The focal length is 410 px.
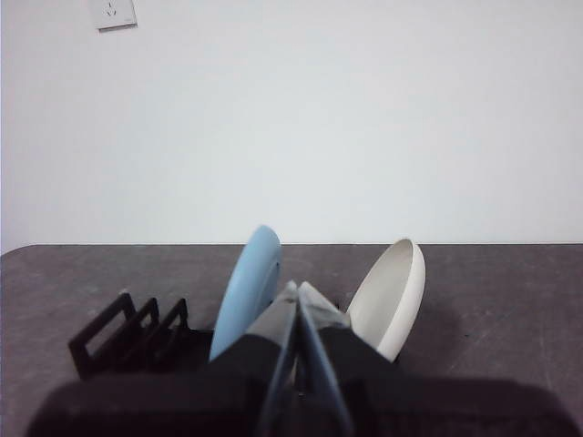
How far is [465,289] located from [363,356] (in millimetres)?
617

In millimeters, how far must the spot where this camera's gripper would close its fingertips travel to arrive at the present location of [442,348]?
469

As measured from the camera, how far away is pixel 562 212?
0.733 m

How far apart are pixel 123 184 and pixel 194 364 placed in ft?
1.560

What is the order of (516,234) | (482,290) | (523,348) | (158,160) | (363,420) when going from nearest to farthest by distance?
(363,420)
(523,348)
(482,290)
(516,234)
(158,160)

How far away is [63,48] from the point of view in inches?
30.54

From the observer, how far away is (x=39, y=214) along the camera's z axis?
3.028 feet

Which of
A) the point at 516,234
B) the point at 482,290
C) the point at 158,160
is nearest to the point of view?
the point at 482,290

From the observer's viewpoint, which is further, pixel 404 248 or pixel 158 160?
pixel 158 160

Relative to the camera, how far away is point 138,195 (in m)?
0.869

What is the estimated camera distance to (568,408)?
0.431 metres

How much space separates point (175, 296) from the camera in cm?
70.6

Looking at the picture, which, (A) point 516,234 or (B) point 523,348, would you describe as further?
(A) point 516,234

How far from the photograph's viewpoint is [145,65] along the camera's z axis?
0.763 meters

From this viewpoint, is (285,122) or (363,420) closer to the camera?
(363,420)

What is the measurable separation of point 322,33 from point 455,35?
21.5 centimetres

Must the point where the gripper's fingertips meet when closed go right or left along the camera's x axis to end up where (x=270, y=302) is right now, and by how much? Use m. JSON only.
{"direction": "left", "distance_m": 0.037}

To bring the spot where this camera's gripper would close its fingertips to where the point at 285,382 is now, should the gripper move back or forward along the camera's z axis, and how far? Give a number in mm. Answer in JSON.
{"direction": "back", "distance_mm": 27}

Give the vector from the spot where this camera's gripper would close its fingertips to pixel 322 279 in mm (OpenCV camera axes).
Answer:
(41, 84, 582)

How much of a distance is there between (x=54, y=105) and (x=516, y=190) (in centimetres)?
89.4

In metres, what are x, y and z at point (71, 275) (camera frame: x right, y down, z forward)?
(-0.453, 0.116, 0.823)

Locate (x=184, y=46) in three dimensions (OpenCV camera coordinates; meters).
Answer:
(-0.205, -0.306, 0.739)

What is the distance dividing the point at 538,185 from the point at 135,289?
73.8 centimetres

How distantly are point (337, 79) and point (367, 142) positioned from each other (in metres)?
0.122

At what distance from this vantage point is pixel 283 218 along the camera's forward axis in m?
0.835

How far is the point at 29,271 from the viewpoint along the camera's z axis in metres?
0.856

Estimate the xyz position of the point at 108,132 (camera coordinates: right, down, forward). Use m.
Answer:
(-0.380, -0.170, 0.825)
